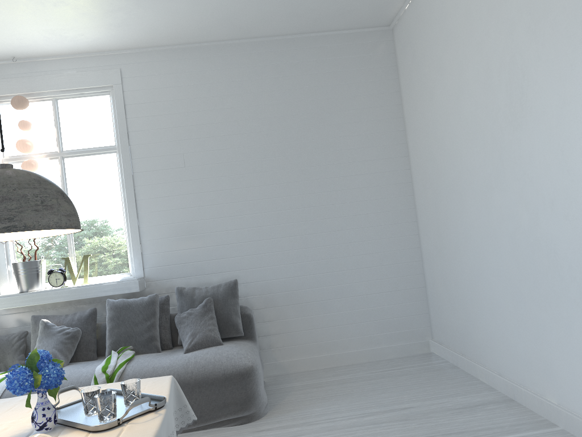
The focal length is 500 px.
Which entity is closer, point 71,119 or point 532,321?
point 532,321

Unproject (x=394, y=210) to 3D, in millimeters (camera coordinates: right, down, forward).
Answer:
(1163, -189, 5649)

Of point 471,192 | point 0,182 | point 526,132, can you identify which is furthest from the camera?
point 471,192

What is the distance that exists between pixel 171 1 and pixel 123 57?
3.95 ft

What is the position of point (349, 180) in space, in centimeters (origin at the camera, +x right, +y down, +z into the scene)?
(66, -52, 562)

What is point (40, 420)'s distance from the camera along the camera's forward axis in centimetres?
221

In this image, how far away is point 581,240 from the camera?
289 centimetres

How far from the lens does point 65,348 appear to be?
4.61 metres

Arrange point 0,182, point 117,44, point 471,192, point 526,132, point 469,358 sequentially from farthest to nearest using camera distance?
point 117,44, point 469,358, point 471,192, point 526,132, point 0,182

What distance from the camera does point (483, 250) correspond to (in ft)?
13.5

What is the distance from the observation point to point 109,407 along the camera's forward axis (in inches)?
87.9

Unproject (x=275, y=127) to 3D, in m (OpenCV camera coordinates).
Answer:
(-0.17, -1.11, 5.57)

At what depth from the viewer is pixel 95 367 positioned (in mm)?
4400

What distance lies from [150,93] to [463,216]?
3.49 meters

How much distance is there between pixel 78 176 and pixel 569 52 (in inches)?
184

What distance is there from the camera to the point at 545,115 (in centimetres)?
308

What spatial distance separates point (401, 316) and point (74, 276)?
3536 millimetres

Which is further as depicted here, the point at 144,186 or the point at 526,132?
the point at 144,186

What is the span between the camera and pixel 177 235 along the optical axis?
544cm

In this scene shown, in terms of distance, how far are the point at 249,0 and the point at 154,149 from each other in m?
1.84

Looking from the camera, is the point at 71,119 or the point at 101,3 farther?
the point at 71,119

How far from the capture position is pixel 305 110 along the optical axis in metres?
5.61

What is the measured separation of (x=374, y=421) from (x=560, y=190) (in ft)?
6.84
